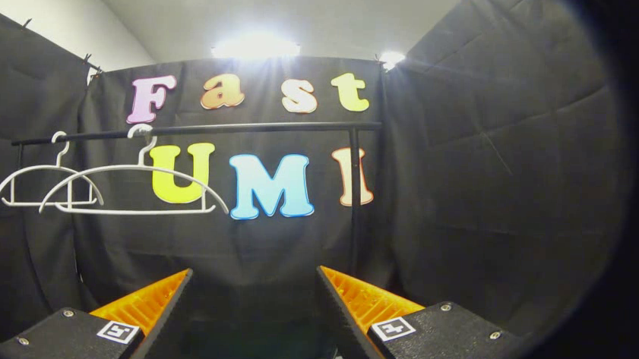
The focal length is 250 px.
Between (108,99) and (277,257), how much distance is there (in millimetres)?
1335

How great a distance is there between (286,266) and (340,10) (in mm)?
2708

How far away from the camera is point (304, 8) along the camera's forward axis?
6.512 feet

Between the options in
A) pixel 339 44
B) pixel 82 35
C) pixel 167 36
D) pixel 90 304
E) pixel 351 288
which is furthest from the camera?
pixel 339 44

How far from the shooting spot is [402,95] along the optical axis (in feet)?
3.654

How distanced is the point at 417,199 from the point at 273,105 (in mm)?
828

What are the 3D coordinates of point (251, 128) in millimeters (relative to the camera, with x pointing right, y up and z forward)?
(-123, 107, 431)

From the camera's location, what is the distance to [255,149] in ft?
3.405

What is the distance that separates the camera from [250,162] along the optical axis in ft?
3.278

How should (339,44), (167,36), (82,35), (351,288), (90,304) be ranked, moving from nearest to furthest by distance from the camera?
(351,288)
(90,304)
(82,35)
(167,36)
(339,44)

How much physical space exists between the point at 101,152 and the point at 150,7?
2039 mm

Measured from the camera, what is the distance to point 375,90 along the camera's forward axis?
1.242 meters

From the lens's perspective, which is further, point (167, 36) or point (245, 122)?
point (167, 36)

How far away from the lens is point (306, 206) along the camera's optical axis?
3.270 ft

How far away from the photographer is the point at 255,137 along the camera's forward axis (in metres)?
1.057

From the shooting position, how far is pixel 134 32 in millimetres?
1726

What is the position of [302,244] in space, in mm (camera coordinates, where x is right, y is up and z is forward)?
(-59, -296, 947)

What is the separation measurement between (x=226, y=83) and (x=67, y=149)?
93.6 centimetres

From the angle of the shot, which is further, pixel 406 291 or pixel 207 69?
pixel 207 69

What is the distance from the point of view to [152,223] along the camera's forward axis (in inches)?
32.45

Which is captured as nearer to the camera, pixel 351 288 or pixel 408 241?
pixel 351 288

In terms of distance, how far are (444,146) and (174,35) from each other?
301.4 cm

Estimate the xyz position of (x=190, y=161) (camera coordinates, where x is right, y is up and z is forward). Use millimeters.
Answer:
(-567, 88, 970)
